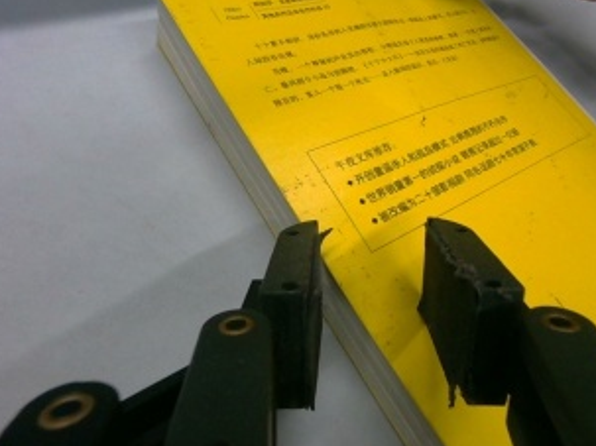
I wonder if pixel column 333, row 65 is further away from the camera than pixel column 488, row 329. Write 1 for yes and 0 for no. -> 1
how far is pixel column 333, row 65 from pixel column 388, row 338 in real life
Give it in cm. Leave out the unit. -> 8.4
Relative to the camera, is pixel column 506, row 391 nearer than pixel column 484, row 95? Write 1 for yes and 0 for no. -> 1
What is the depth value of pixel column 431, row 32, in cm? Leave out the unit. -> 16.3
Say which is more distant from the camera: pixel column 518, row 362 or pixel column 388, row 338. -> pixel column 388, row 338
